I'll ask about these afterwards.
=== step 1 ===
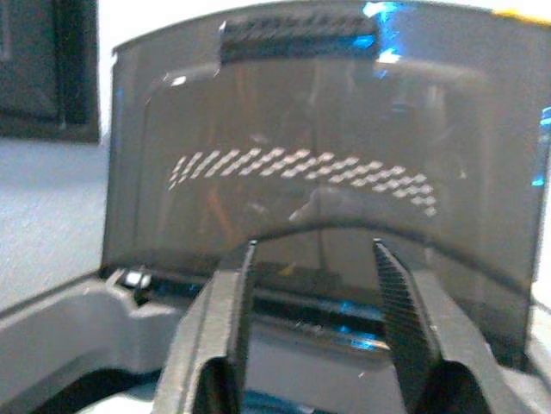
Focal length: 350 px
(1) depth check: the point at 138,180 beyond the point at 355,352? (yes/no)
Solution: Yes
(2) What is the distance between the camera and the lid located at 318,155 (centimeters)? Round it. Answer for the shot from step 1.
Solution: 33
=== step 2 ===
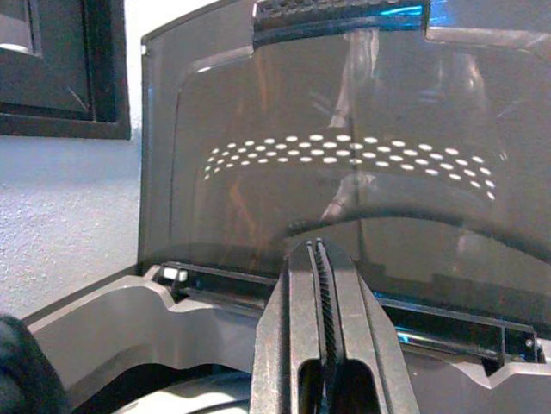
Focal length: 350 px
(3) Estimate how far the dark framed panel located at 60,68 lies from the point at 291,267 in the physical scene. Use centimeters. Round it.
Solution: 53
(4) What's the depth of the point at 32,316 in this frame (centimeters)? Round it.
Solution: 29
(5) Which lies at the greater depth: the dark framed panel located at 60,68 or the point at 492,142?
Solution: dark framed panel located at 60,68
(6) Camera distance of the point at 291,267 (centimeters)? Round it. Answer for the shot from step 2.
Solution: 9
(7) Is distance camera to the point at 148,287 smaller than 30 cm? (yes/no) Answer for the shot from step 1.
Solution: No
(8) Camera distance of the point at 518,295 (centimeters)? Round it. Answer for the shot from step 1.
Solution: 28
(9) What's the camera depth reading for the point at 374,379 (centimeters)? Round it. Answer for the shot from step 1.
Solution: 29
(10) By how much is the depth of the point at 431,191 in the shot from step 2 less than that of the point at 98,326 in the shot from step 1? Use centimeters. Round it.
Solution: 6
